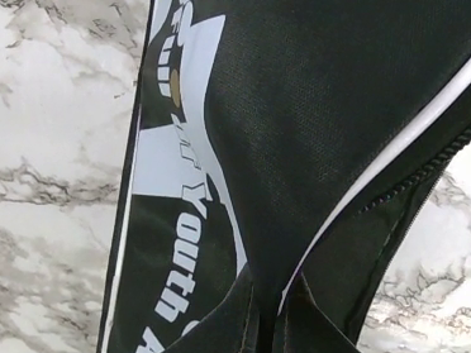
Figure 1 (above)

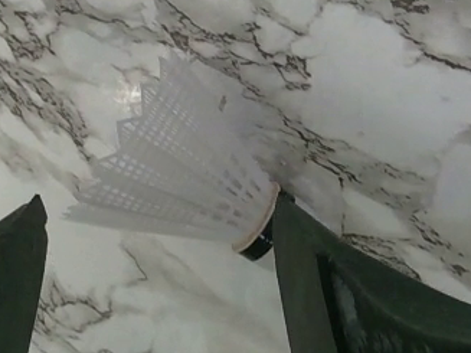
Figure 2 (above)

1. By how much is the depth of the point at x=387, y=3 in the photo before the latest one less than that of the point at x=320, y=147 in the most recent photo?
8.1 centimeters.
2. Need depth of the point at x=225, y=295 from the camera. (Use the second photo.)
22.5 centimeters.
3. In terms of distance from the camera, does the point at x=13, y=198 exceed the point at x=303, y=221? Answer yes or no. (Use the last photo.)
Yes.
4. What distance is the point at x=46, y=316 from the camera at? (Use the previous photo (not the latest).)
33.0 centimeters.
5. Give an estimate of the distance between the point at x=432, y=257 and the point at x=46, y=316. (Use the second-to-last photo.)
25.3 centimeters.
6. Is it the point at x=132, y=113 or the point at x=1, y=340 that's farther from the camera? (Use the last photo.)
The point at x=132, y=113.
